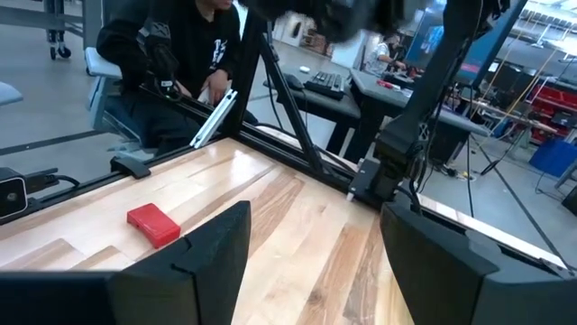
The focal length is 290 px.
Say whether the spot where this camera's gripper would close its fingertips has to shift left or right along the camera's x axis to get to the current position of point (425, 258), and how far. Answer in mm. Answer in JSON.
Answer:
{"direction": "right", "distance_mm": 26}

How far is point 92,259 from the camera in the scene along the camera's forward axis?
1.016 ft

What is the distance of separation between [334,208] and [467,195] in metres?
3.241

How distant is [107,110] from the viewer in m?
1.370

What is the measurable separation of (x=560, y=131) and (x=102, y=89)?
5.684 m

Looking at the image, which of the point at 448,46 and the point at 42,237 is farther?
the point at 448,46

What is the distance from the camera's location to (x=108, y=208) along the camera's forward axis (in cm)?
38.0

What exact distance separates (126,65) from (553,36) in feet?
16.651

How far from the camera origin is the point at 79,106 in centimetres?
224.8

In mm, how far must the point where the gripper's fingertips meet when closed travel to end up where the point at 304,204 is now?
424

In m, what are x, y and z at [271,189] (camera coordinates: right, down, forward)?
(-0.031, 0.045, 0.543)

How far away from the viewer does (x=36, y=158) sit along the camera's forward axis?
1.592 meters

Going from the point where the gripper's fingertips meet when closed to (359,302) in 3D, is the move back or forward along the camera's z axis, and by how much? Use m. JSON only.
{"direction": "forward", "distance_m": 0.257}

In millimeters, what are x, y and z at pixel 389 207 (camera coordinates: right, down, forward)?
(35, 15, 102)

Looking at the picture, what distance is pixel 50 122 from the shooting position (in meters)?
1.925

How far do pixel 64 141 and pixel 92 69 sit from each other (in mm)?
1026

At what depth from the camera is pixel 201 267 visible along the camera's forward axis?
2.45 inches

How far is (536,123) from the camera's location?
14.170 feet

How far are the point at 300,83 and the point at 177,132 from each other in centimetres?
51.1

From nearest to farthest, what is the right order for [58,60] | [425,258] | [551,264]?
[425,258] → [551,264] → [58,60]

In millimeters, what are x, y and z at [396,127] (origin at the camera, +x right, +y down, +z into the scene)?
(197, -67, 533)

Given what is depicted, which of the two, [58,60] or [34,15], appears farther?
[58,60]

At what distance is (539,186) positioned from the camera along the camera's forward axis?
4230mm

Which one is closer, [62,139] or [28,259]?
[28,259]

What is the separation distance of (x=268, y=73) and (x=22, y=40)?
399.7 centimetres

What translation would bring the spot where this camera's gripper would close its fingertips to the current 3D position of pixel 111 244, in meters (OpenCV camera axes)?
(-0.214, 0.073, 0.224)

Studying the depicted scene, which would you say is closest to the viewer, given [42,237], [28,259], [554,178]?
[28,259]
